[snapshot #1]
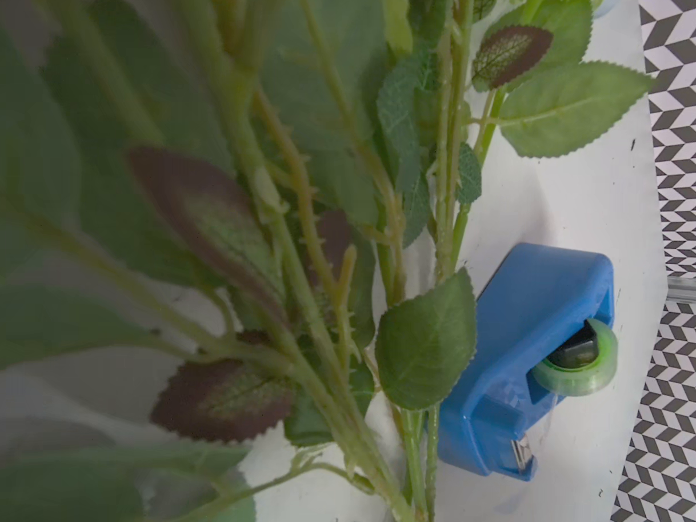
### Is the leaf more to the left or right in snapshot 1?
right

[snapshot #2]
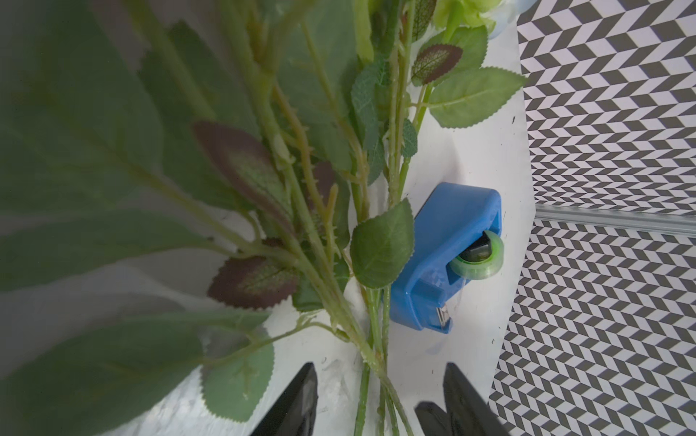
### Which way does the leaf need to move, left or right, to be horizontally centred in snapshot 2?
left

